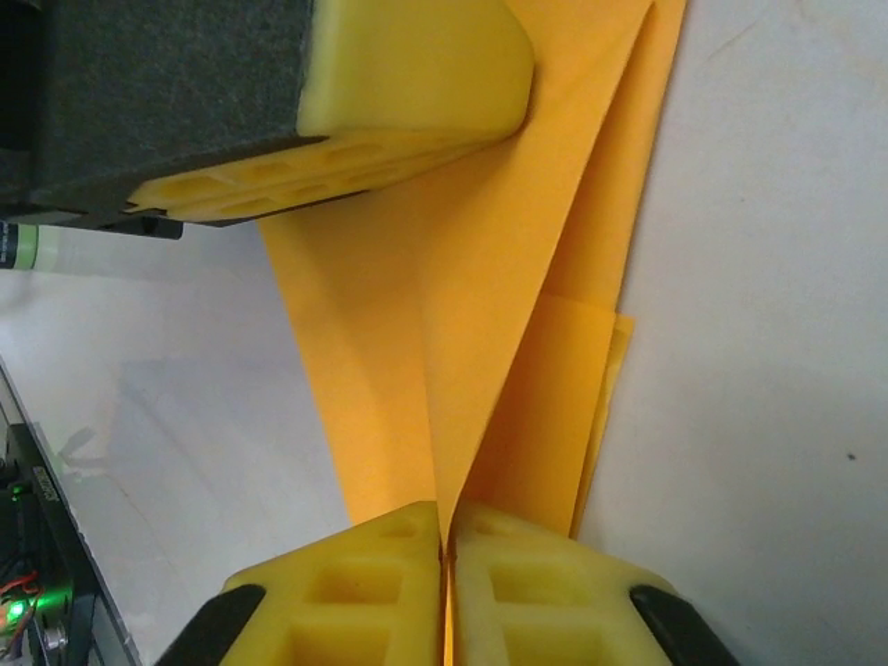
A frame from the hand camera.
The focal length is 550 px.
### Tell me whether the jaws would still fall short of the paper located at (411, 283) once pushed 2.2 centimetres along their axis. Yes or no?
yes

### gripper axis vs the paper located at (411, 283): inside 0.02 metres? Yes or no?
no

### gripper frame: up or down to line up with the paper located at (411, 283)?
up

